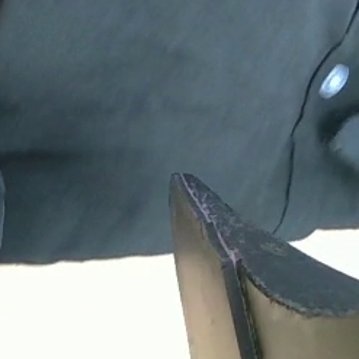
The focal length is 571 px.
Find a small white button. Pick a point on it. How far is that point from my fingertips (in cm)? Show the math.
Where the fingertips would meet: at (84, 183), depth ≈ 14.9 cm
Small white button: at (336, 79), depth ≈ 23.8 cm
Ahead = object depth - fingertip depth = 23.8 - 14.9 = 8.9 cm
Right of the fingertips ≈ 10.2 cm
Down from the fingertips ≈ -3.4 cm
Distance = √(ahead² + right² + down²) = √(8.9² + 10.2² + (-3.4)²) = 14.0 cm
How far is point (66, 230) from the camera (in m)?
0.171
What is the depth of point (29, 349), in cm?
18.3
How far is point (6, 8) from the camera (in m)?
0.138
